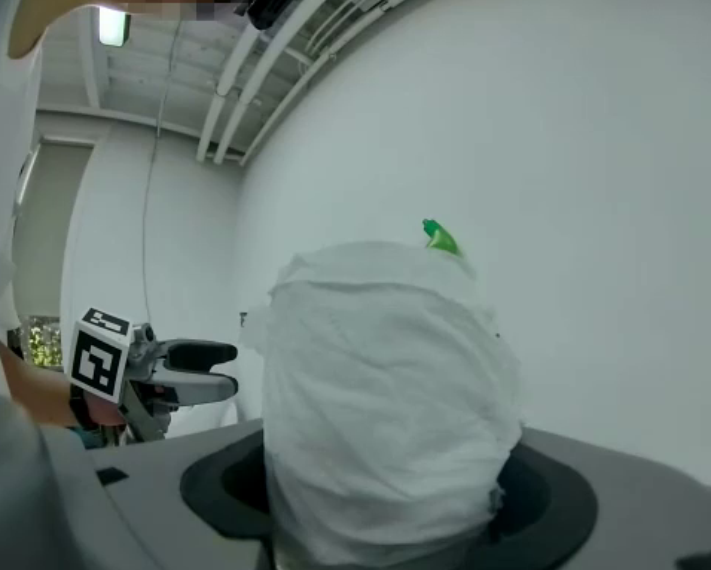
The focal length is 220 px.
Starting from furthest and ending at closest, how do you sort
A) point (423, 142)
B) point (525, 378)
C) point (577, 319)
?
1. point (423, 142)
2. point (525, 378)
3. point (577, 319)

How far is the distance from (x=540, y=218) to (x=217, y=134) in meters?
2.659

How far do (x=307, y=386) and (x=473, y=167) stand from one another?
1.694 feet

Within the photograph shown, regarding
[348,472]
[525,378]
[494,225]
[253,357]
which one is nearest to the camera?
[348,472]

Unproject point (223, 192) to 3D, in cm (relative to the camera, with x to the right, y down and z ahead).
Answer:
(-137.4, -96.8, 214.9)

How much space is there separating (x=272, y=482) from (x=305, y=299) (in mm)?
77

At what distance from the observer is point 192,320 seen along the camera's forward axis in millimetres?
1914

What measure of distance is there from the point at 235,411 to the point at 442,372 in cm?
226.7

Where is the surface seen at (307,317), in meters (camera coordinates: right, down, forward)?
(-0.018, 0.012, 0.084)

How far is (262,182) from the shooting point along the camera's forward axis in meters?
1.621

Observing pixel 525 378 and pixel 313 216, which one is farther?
pixel 313 216

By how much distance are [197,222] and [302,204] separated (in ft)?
5.468

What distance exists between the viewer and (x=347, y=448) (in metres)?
0.065

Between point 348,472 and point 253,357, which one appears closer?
point 348,472

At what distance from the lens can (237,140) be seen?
2.028 metres

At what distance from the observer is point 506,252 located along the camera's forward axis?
351 mm

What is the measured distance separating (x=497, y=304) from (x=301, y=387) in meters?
0.391

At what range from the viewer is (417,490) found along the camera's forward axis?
0.054 metres

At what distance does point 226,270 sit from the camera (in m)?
2.133

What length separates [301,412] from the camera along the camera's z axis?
0.238 ft

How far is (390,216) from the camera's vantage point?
583 mm

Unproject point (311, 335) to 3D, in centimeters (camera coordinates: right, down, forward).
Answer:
(-1.6, 1.8, 8.1)

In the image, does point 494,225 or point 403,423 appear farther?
point 494,225
